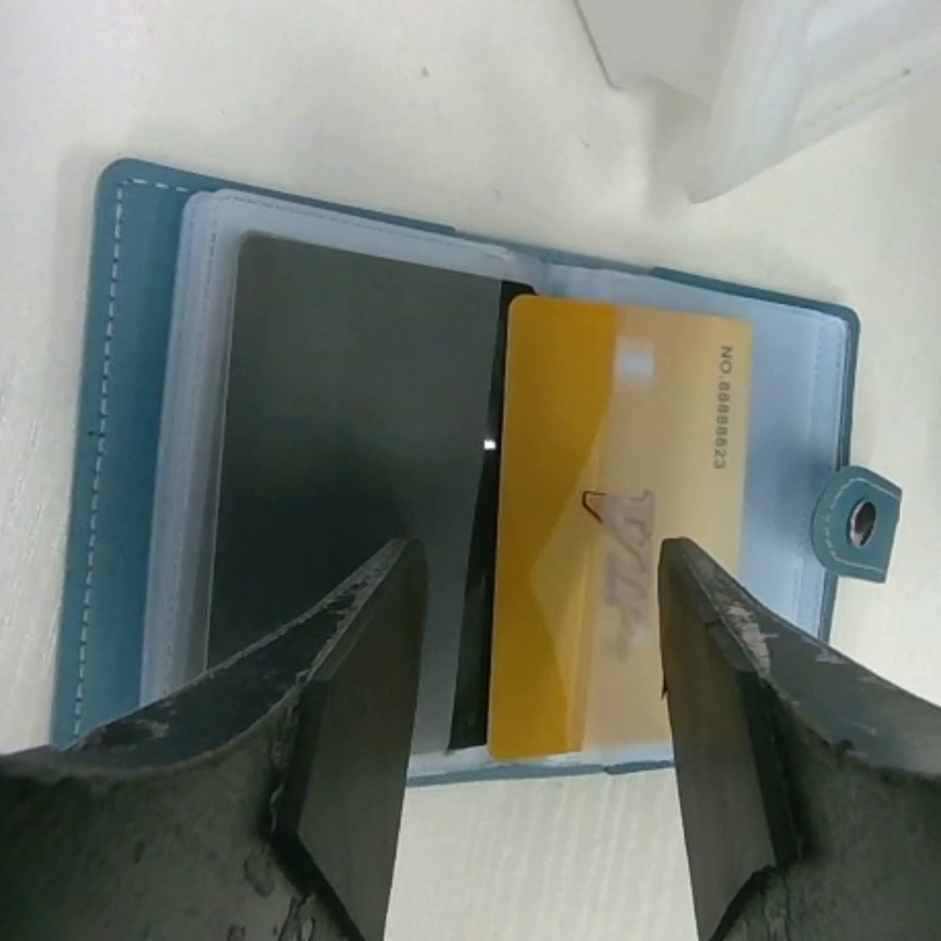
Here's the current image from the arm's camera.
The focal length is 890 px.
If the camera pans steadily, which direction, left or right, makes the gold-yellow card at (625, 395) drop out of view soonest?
Left

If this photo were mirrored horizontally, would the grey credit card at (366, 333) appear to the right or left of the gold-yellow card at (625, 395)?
Right

